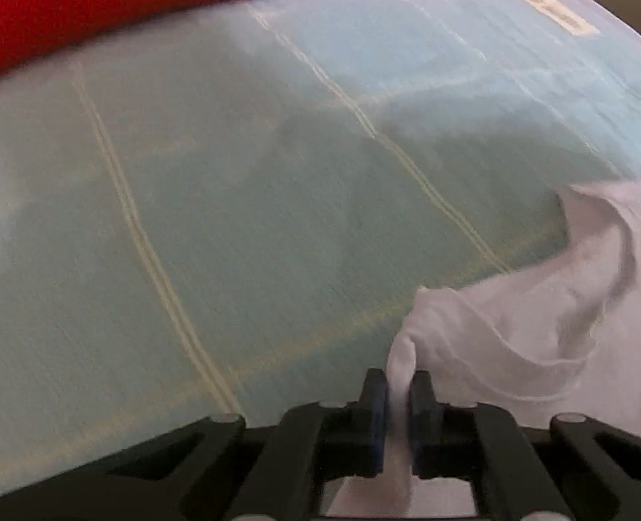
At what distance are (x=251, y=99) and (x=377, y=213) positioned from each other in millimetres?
114

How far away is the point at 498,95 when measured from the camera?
34.2 centimetres

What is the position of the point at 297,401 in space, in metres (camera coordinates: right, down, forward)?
(-0.010, 0.054, 0.187)

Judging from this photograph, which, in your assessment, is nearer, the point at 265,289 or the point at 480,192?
the point at 265,289

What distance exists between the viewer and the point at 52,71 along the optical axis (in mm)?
293

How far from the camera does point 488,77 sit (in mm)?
357

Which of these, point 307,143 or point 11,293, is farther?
point 307,143

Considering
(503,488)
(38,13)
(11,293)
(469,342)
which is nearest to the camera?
(503,488)

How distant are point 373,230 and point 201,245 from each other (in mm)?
84

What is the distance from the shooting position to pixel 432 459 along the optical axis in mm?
92

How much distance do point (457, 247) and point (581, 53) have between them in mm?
347

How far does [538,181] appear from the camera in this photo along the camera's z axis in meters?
0.288

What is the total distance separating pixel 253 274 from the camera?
0.221 m

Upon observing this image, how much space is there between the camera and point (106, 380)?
181 mm

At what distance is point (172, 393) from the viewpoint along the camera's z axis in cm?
18.3

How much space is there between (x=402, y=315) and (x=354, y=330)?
0.024 m

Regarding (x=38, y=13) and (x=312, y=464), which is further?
(x=38, y=13)

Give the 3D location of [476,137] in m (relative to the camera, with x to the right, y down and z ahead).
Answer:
(0.099, -0.080, 0.305)

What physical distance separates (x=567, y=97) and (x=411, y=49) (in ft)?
0.454

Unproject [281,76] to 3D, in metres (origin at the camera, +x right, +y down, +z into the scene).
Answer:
(-0.029, -0.121, 0.315)

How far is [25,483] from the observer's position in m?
0.150

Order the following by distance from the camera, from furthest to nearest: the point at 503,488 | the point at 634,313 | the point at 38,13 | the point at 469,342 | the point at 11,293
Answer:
the point at 38,13, the point at 634,313, the point at 11,293, the point at 469,342, the point at 503,488

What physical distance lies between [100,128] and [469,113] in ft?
0.782
